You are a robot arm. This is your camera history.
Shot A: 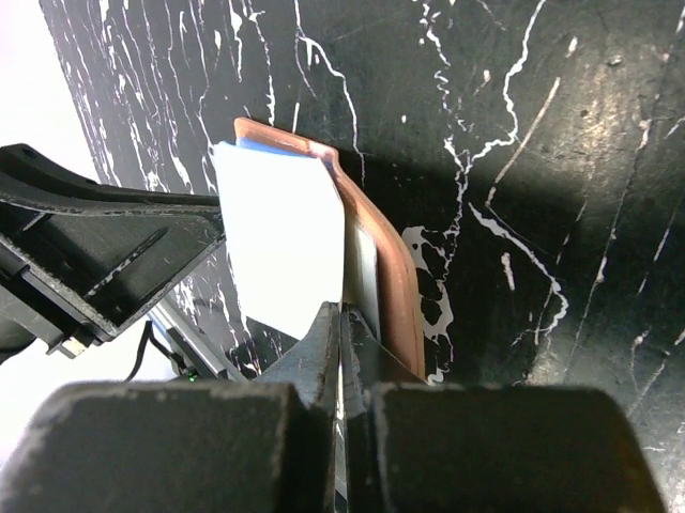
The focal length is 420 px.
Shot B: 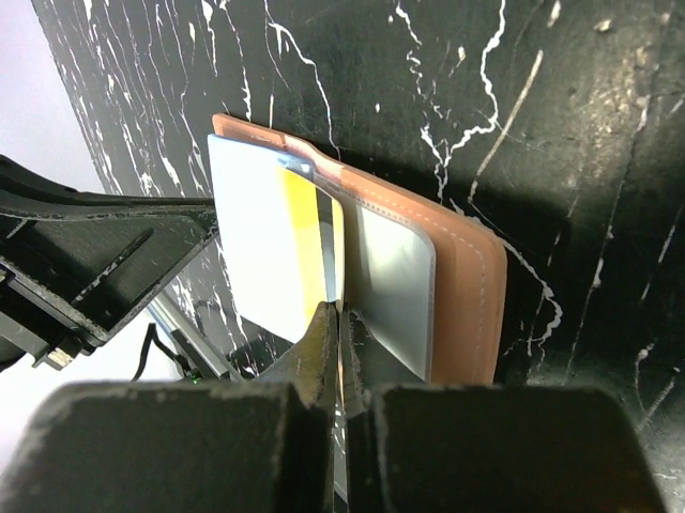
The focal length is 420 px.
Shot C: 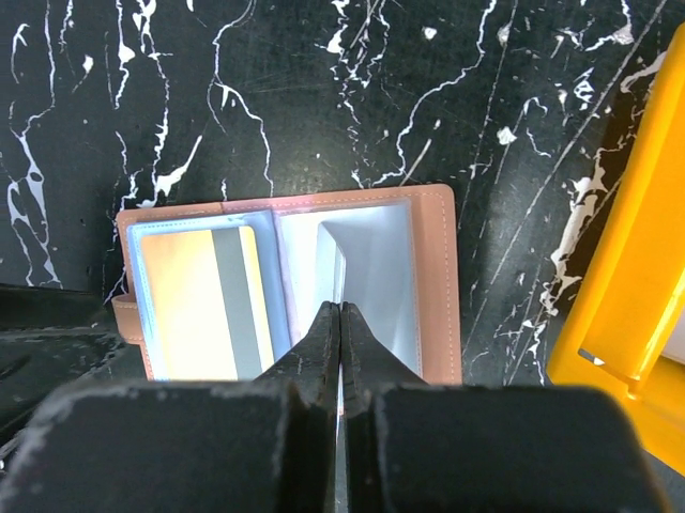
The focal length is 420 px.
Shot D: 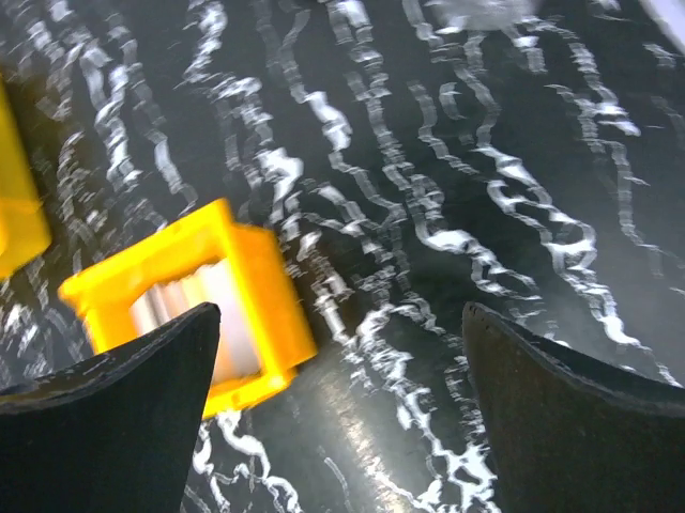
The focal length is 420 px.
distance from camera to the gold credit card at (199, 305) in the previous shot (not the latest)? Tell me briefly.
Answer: Somewhere near 18.7 centimeters.
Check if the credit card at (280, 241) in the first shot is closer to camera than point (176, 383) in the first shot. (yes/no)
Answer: No.
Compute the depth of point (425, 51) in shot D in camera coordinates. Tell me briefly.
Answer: Depth: 29.7 centimeters.
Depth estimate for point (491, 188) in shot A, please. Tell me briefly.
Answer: Roughly 11.3 centimeters from the viewpoint.
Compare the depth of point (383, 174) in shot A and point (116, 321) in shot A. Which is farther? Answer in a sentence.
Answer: Point (116, 321) in shot A is further.
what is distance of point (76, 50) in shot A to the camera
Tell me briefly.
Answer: About 40.0 centimeters.
